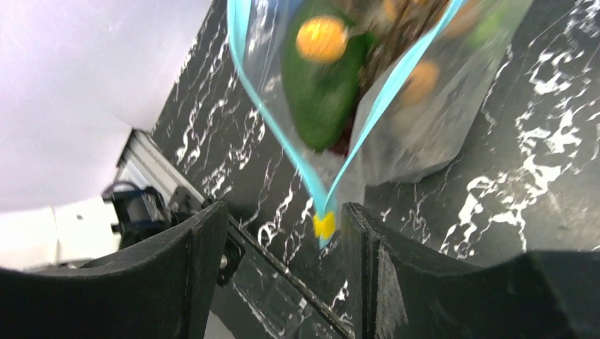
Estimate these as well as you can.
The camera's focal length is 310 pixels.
Input: How far apart, point to point, are the surface at (21,100) and the surface at (373,33)?
1: 61.5 cm
2: 6.3 cm
3: 13.5 cm
4: 28.8 cm
Output: 1
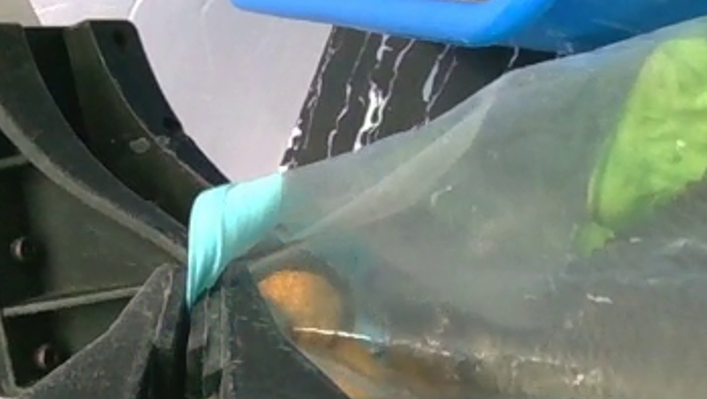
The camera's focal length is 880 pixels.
Input: How far apart, point to point, are the surface at (118,102) and the surface at (177,156)?
1: 0.4 cm
2: 1.3 cm
3: 0.7 cm
4: 2.3 cm
Output: 4
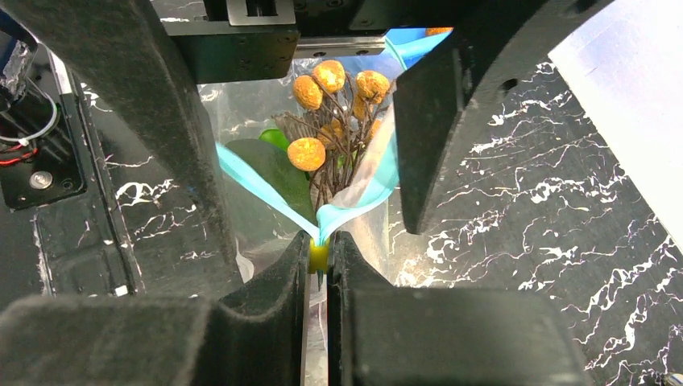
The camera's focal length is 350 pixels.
Input: How far apart, point to point, are the surface at (638,215) and the surface at (483,100)?
1: 95.9 cm
2: 58.9 cm
Output: 2
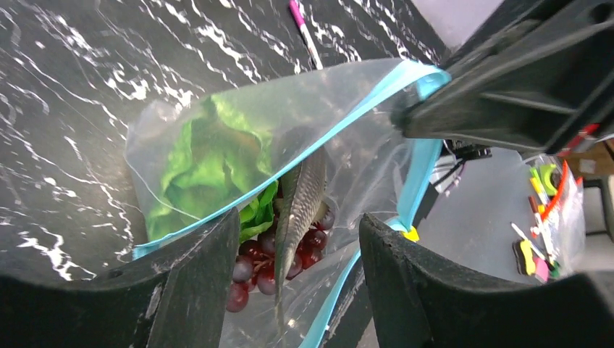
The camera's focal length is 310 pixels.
Input: How far apart, point to point, are the surface at (452,58) and the surface at (261,59)?
1: 35.5 cm
2: 8.2 cm
3: 17.1 cm
Output: 1
